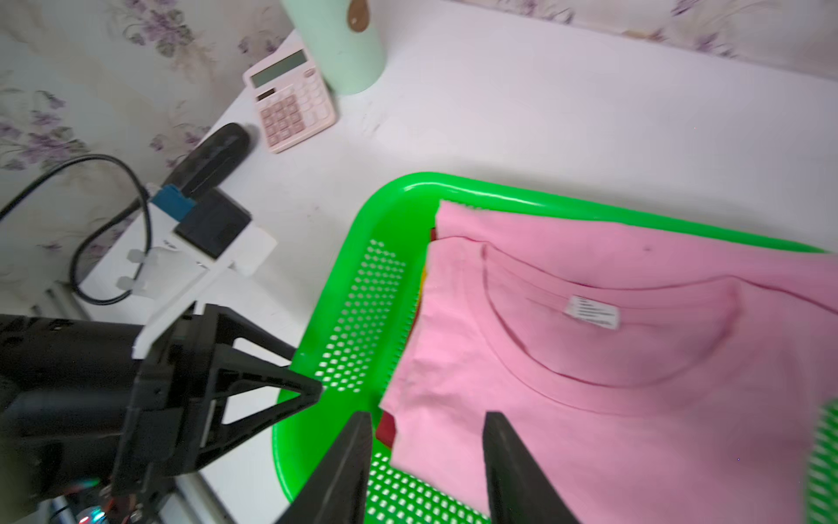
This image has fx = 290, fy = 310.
Question: How much more forward travel do the fingers need to be level with the green basket at 350,350?
Answer: around 144 mm

Question: quick check: the pink t-shirt at 661,415 left or right of the tool tip
Answer: right

Question: To get my fingers lined up with the green basket at 350,350, which way and how far do I move sideways?
Answer: 65 mm left

Question: How far forward is the pink t-shirt at 661,415, measured from the fingertips along where the gripper points?
Answer: around 70 mm

